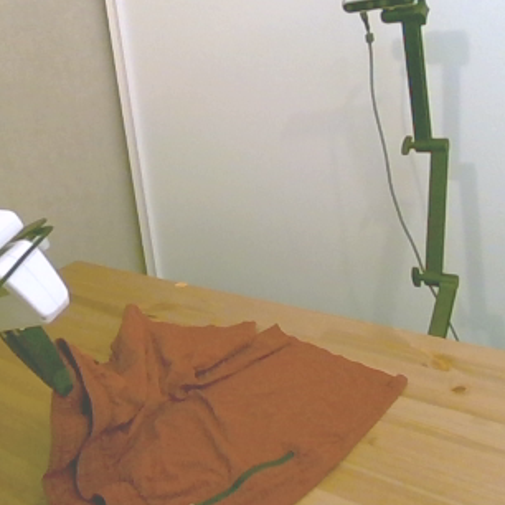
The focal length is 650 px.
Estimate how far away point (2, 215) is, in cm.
60.9
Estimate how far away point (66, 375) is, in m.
0.682
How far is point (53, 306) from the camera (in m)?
0.588
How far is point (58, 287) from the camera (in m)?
0.595
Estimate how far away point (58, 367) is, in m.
0.675
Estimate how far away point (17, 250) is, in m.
0.591
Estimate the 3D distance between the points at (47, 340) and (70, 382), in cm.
5.4
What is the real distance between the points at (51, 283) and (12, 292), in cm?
3.7
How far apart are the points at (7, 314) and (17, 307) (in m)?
0.027
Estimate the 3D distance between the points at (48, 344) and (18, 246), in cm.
13.0
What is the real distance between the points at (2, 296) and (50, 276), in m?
0.054
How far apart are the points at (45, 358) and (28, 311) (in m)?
0.093
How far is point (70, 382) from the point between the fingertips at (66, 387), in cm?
0.9
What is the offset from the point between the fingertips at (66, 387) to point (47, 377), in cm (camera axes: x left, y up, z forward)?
1.8, 1.5, -1.5
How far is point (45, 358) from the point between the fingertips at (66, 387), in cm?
4.7
